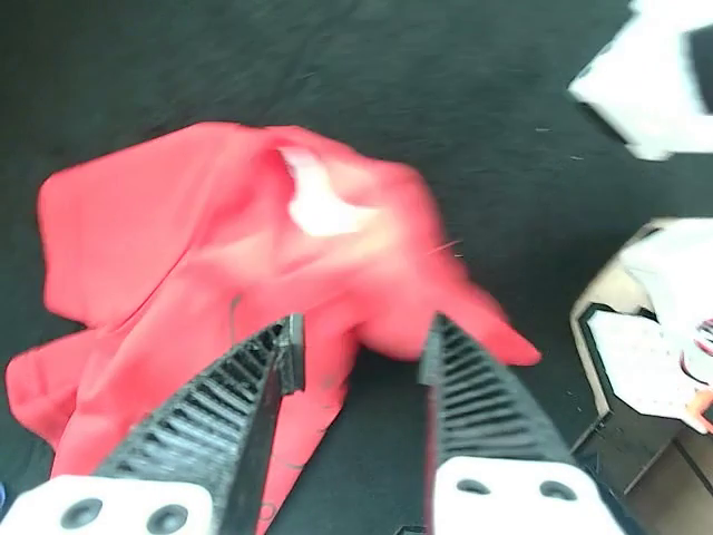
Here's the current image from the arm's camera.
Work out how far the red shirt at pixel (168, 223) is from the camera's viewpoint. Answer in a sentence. The red shirt at pixel (168, 223) lies at roughly 29.4 centimeters from the camera.
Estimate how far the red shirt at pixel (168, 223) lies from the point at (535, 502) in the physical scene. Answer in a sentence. The straight-line distance between the point at (535, 502) and the red shirt at pixel (168, 223) is 26.2 centimeters.
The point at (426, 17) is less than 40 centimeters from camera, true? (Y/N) Y
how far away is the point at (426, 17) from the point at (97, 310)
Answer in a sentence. The 3D distance between the point at (97, 310) and the point at (426, 17) comes to 26.1 centimeters.
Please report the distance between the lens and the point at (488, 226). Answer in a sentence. In camera coordinates, the point at (488, 226) has a depth of 29.2 centimeters.
